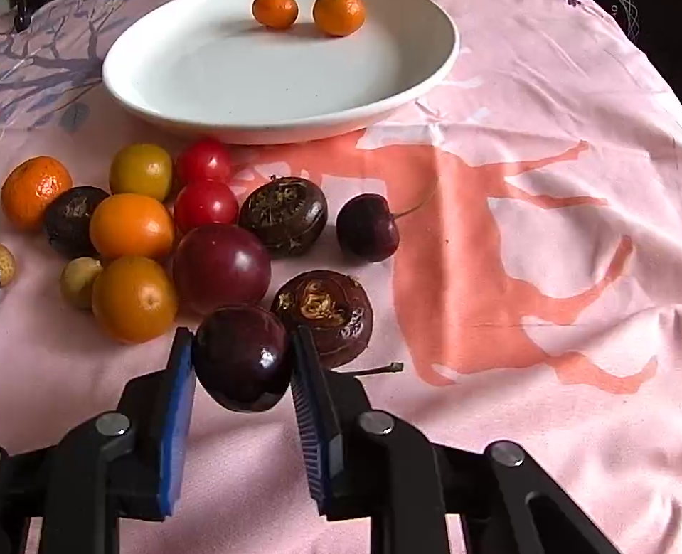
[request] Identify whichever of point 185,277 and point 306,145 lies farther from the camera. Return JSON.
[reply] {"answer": "point 306,145"}
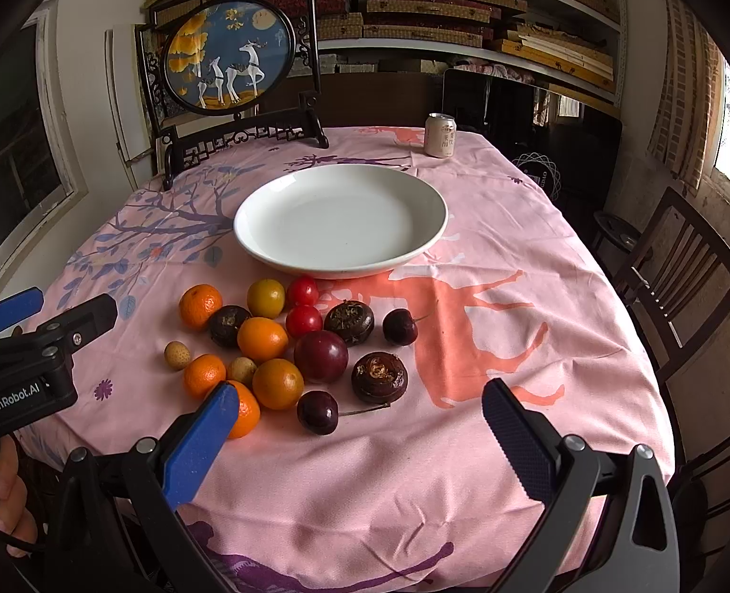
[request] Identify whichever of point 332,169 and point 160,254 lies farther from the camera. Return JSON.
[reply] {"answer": "point 332,169"}
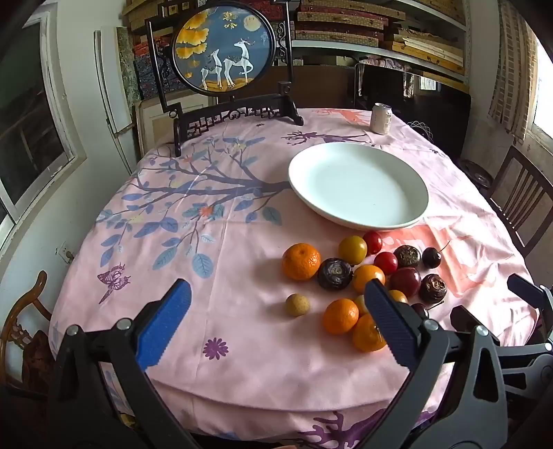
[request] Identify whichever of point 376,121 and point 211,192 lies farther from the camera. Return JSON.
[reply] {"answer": "point 376,121"}
